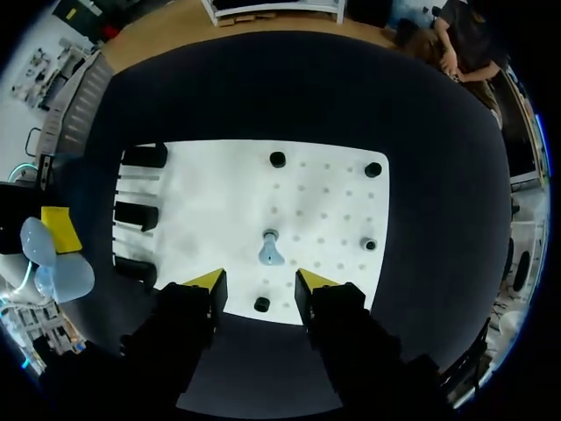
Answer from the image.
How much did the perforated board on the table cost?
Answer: The photo doesn't show what the board cost, so I can't tell.
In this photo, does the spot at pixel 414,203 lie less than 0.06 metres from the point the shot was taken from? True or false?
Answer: False
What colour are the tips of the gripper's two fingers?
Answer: Yellow
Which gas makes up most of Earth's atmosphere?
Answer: Nitrogen
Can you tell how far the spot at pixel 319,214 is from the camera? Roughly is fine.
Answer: 0.15 metres
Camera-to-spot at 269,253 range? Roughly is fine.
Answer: 0.12 metres
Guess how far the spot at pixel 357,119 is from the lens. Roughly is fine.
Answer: 0.15 metres
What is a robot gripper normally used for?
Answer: It is normally used for grasping, holding and moving objects.
